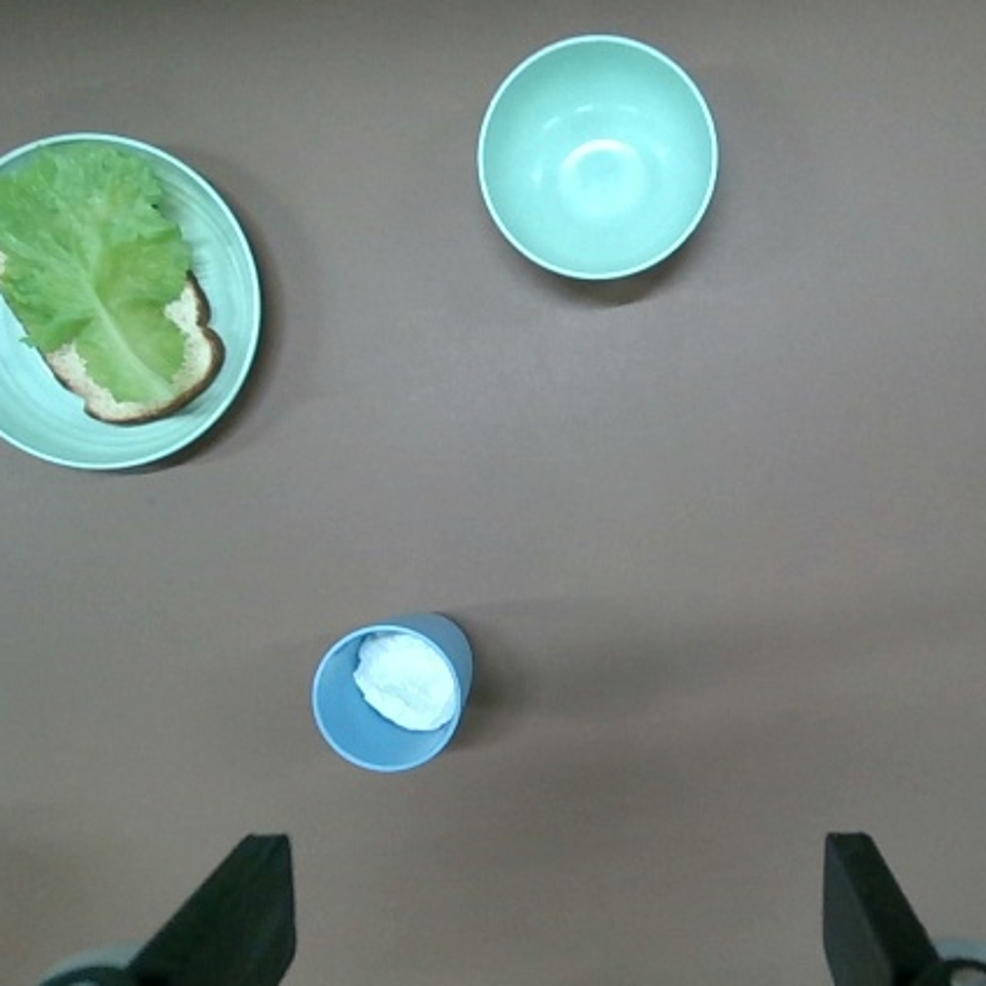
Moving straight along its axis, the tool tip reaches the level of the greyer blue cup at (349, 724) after 336 mm.
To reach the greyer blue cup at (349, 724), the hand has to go left.
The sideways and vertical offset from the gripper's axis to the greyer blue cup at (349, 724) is 142 mm left and 87 mm down.
